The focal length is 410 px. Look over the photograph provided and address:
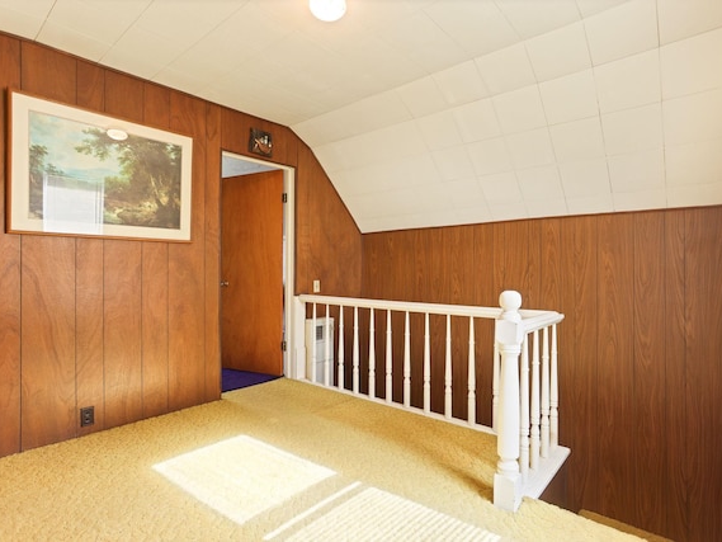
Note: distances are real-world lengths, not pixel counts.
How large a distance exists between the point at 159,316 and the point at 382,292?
2094 mm

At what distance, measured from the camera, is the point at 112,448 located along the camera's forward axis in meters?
2.16

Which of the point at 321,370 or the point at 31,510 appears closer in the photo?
the point at 31,510

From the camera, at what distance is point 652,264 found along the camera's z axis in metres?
2.68

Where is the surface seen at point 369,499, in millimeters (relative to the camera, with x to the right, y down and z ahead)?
(36, 941, 1687)

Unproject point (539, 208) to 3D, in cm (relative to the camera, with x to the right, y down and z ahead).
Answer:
(133, -46, 304)

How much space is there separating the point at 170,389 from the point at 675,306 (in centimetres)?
332

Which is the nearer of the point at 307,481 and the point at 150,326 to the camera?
the point at 307,481

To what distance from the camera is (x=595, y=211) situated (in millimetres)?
2847

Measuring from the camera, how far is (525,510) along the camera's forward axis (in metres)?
1.63

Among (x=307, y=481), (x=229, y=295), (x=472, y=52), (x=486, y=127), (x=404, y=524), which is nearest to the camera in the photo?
(x=404, y=524)

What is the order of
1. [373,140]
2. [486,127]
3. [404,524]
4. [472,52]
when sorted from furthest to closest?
[373,140], [486,127], [472,52], [404,524]

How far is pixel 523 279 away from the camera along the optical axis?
10.5 ft

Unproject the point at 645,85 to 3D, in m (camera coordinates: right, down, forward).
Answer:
(1.49, -0.97, 2.14)

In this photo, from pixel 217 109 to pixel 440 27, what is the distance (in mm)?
1725

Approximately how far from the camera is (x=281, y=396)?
9.93 feet

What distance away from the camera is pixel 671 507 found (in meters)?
2.60

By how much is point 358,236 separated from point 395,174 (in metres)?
0.95

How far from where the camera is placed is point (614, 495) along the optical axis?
2.80 metres

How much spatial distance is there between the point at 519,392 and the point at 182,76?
263cm

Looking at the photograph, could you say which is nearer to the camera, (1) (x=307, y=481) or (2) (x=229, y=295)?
(1) (x=307, y=481)

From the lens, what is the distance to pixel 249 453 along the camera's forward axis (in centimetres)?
210

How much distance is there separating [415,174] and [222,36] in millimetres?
1732
